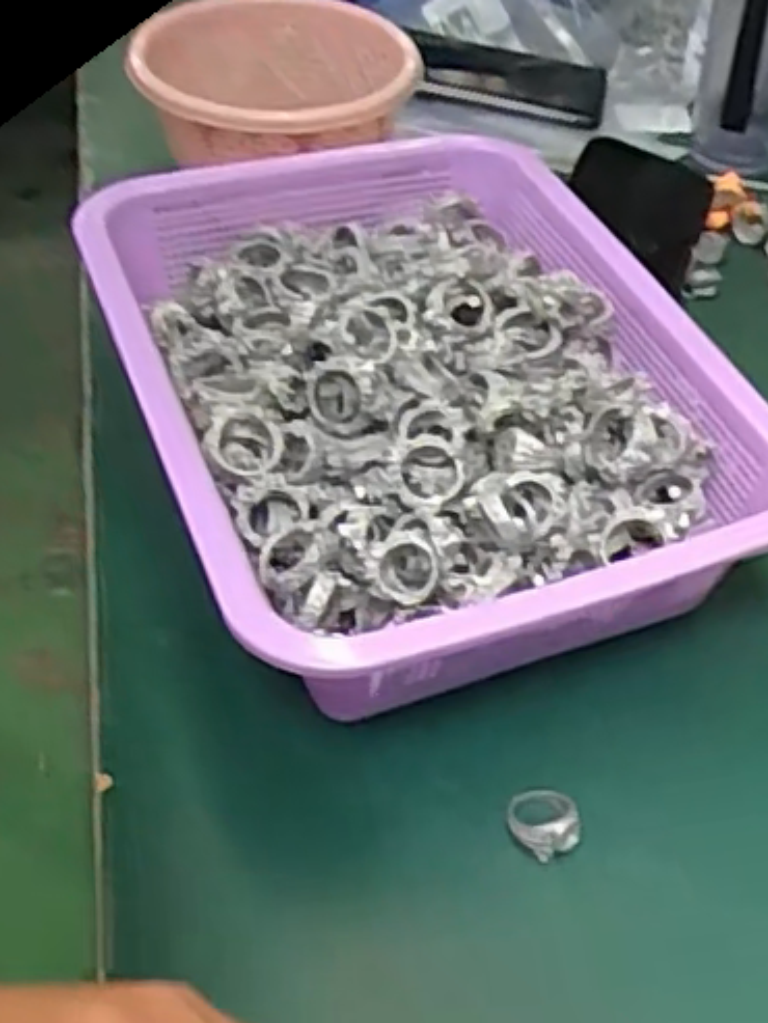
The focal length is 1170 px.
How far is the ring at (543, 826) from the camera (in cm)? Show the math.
Opposite edges: (506, 826), (581, 826)
Real size ~ 2.6 cm
Size in the image = 581 - 506 = 75 px
Depth = focal length * real size / size in the image = 1170 * 2.6 / 75 = 40.6 cm
